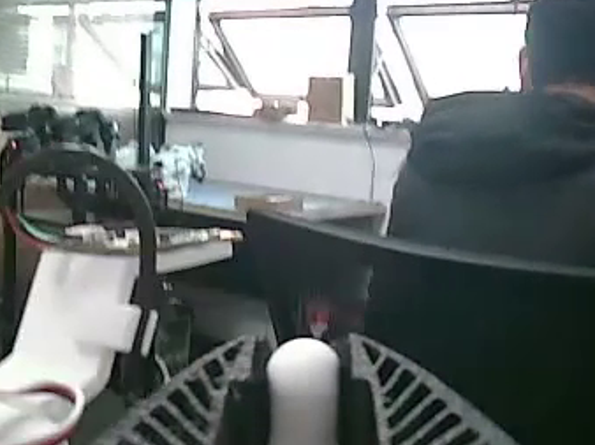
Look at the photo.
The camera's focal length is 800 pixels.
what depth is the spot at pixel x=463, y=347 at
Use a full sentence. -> From the lens, the spot at pixel x=463, y=347 is about 0.70 m away.
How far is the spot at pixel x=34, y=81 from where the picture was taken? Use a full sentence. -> The spot at pixel x=34, y=81 lies at roughly 3.25 m from the camera.
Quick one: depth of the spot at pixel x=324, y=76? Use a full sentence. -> The distance between the camera and the spot at pixel x=324, y=76 comes out to 2.90 m.
